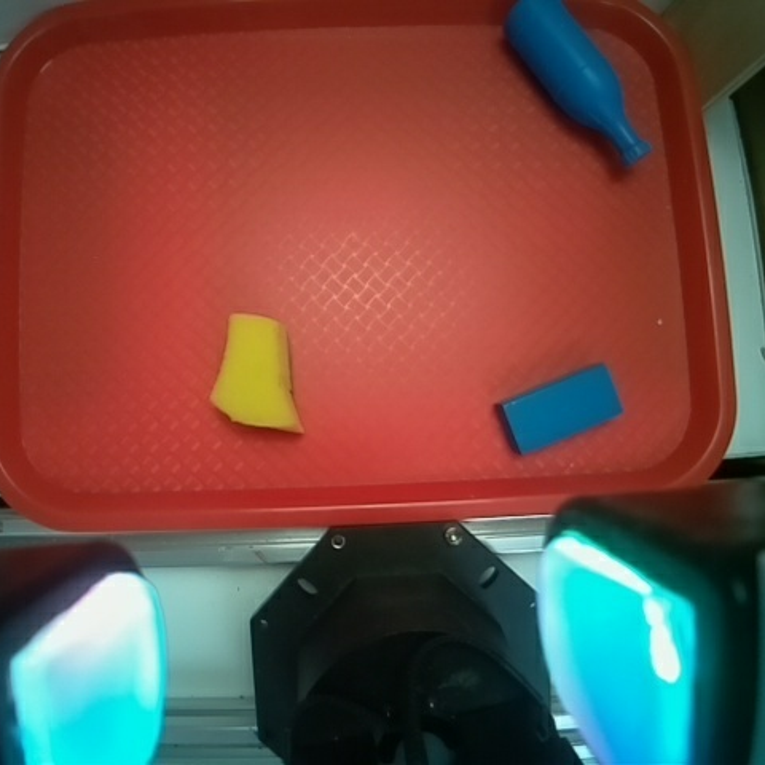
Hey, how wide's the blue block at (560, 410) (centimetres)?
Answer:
Around 3.3 cm.
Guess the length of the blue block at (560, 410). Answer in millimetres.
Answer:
Around 69 mm.
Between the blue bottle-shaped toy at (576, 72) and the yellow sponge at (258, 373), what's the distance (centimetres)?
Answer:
Around 25.2 cm.
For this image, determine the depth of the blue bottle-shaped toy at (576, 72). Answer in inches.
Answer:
Around 11.5 in.
